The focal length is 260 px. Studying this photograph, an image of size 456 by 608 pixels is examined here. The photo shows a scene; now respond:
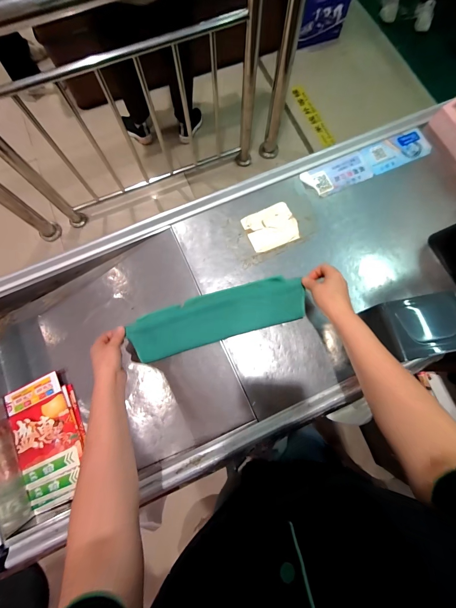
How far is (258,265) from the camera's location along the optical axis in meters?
0.59

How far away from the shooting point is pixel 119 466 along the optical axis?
14.40 inches

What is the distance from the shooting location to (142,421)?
562 mm

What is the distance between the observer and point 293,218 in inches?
24.01

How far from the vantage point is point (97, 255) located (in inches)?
24.47

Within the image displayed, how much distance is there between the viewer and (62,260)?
1.954 ft

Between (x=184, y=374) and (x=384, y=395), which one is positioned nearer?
(x=384, y=395)

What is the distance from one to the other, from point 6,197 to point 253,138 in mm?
1337

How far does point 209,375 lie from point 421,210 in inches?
24.03

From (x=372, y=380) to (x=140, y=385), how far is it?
449 millimetres

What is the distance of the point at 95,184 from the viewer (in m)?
1.39

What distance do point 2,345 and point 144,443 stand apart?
0.44 meters

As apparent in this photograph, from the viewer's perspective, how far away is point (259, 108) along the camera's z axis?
1.51 meters

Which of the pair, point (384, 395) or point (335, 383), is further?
point (335, 383)

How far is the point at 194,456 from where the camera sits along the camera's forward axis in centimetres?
49.8

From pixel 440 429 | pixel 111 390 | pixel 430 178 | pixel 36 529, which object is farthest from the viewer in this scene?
pixel 430 178

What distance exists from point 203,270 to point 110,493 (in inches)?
16.35

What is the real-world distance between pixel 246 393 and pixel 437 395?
565mm

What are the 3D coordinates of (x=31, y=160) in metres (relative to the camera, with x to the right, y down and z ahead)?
(-1.179, -0.859, 1.575)

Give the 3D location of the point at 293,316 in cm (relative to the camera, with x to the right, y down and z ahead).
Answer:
(13.3, 2.5, 53.6)

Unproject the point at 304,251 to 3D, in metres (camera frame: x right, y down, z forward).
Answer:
(0.173, -0.118, 0.591)

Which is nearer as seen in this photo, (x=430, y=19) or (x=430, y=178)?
(x=430, y=178)

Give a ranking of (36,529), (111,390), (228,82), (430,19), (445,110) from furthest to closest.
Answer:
(430,19) → (228,82) → (445,110) → (36,529) → (111,390)
